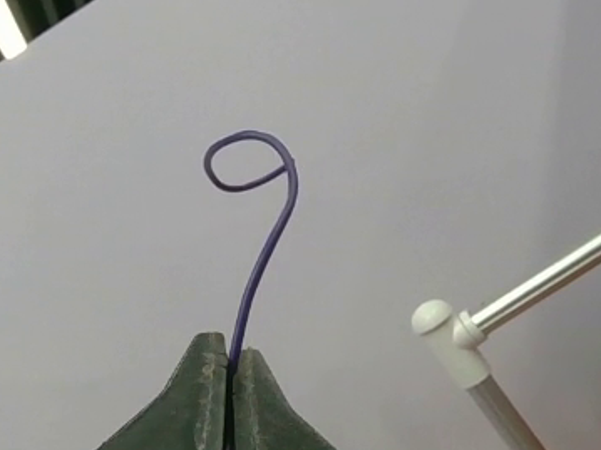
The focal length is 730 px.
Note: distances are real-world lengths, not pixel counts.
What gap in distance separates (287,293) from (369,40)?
24.7 cm

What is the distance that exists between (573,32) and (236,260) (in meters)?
0.396

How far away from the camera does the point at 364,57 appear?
2.257 feet

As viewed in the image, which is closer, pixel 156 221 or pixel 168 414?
pixel 168 414

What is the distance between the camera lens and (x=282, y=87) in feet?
2.194

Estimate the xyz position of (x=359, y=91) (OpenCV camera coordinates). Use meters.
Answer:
(0.052, -0.123, 0.684)

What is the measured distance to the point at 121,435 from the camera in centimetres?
9.1

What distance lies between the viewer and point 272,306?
2.128ft

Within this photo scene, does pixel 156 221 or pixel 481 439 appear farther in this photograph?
pixel 481 439

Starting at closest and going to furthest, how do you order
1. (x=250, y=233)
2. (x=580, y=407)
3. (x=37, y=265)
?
(x=37, y=265), (x=250, y=233), (x=580, y=407)

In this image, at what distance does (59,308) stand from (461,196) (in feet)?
1.251

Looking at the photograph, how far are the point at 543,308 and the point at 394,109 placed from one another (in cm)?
23.5

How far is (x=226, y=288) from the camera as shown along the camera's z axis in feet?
2.102

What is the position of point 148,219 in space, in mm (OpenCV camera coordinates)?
(-135, -4, 631)

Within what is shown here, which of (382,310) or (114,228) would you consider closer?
(114,228)

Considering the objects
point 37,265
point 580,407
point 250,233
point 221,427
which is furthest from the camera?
point 580,407

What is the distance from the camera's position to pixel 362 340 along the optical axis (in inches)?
26.10

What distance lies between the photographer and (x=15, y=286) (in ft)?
1.970

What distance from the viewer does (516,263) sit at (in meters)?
0.701

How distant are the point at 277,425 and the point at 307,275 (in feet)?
1.847

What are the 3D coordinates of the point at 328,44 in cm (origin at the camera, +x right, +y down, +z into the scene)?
(2.4, -16.6, 68.2)

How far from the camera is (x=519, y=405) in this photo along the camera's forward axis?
686 mm

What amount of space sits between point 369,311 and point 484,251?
12.5 cm
